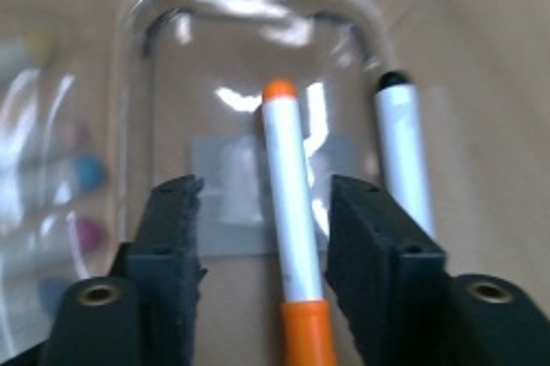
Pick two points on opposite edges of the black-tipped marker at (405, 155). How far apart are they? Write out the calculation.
True size ~ 1.6 cm
Edge pixels: (383, 158), (424, 153)
Size in pixels = sqrt((424 - 383)**2 + (158 - 153)**2) = 41 px
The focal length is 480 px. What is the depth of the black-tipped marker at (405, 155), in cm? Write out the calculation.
Distance = focal length * true size / size in pixels = 480 * 1.6 / 41 = 18.7 cm
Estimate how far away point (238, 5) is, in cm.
22.0
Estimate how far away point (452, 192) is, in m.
0.208
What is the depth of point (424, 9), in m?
0.231
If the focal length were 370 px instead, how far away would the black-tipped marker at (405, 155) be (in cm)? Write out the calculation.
Distance = focal length * true size / size in pixels = 370 * 1.6 / 41 = 14.4 cm
